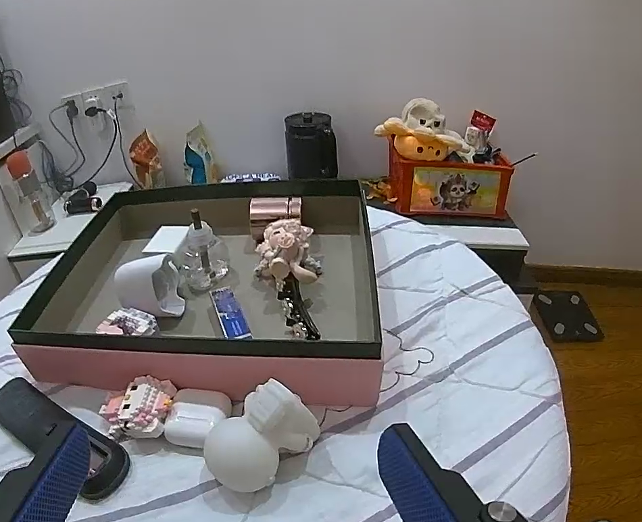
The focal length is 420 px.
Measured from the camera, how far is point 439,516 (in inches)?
2.92

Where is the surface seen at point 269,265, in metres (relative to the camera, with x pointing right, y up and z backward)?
(-0.043, -0.004, -0.347)

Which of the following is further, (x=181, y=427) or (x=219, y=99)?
(x=219, y=99)

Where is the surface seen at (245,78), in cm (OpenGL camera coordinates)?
(-19.5, 53.8, -112.8)

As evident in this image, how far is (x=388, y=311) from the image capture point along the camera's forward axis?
1.148ft

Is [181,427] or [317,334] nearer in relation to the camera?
[181,427]

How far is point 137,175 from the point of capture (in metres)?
1.168

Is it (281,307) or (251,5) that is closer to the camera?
(281,307)

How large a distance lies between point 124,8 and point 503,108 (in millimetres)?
1165

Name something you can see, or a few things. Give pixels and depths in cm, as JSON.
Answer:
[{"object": "white earbud case", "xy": [197, 423], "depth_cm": 24.2}, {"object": "black remote", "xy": [37, 420], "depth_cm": 23.5}, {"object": "orange toy box", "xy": [453, 182], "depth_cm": 106.3}]

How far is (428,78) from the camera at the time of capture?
44.61 inches

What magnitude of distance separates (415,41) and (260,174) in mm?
644

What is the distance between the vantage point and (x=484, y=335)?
0.324 m

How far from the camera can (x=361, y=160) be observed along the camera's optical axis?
1.282 m

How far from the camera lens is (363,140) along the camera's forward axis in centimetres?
124.7

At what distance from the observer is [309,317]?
1.076ft

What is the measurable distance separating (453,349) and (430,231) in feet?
0.571

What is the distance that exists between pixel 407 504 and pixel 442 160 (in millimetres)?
1036
